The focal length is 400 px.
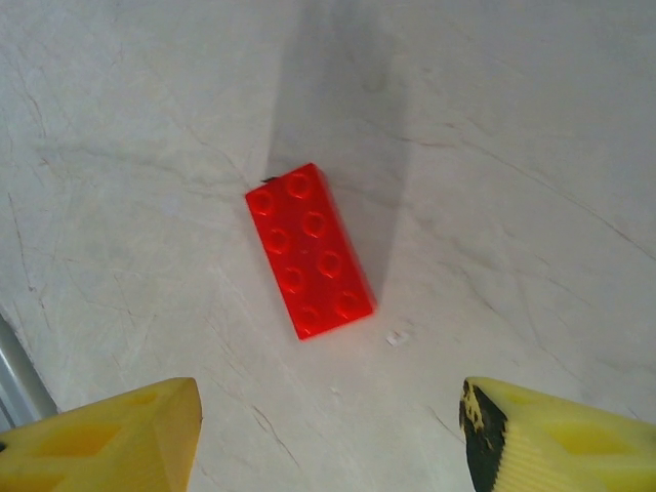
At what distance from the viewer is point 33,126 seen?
0.212 meters

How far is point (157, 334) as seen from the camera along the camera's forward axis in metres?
0.192

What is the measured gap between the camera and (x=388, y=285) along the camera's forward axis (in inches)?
6.59

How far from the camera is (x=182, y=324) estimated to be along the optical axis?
18.9 centimetres

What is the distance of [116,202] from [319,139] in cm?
10.6

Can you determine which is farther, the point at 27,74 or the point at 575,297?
the point at 27,74

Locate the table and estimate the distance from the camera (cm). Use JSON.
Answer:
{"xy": [513, 154], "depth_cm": 15.7}

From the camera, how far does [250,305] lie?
7.14 inches

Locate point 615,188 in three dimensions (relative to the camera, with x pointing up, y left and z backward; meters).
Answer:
(0.022, -0.109, -0.148)

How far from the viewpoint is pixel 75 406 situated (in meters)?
0.202

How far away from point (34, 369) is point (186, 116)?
15.5 centimetres

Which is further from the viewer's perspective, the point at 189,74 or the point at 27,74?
the point at 27,74

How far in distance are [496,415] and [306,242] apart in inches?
3.68

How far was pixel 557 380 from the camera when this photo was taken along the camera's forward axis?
0.152 metres

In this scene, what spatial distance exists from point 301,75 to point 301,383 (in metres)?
0.136

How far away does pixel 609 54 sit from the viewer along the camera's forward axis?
0.150 meters

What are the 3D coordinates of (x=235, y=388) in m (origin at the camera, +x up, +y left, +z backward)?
(-0.064, 0.040, -0.182)

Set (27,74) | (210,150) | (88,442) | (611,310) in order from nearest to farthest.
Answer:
(88,442) → (611,310) → (210,150) → (27,74)
